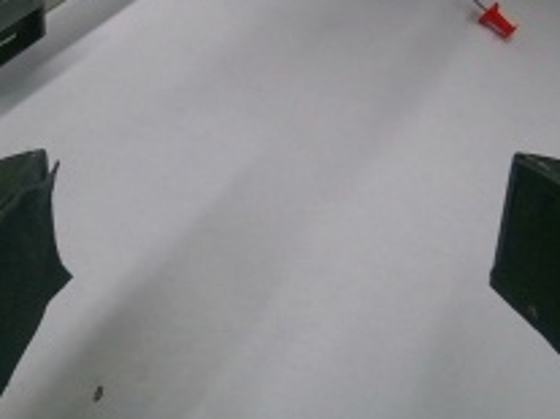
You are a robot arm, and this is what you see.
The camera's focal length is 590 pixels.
[request] which of the pin at (493, 20) and the surface at (55, 374) does the camera see from farther away
[reply] pin at (493, 20)
[request] Is the surface at (266, 166) at less than 71 millimetres from the camera?
[reply] No
[request] Is the surface at (31, 236) farther from the camera than the surface at (428, 366)?
[reply] No
[request] Estimate depth: the surface at (290, 274). (Unit: mm) Number only.
[reply] 157
